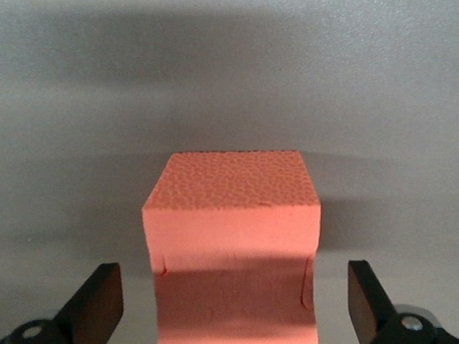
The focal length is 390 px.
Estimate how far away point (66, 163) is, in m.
0.176
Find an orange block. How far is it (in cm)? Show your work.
Location: (233, 217)
Edge pixels: (150, 258), (313, 256)
Span in the image = sqrt((313 - 150)**2 + (258 - 256)**2) = 163 px
Real span ~ 5.6 cm
Depth = focal length * real span / span in the image = 390 * 5.6 / 163 = 13.4 cm
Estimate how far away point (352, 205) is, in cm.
18.4
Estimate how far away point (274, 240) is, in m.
0.129
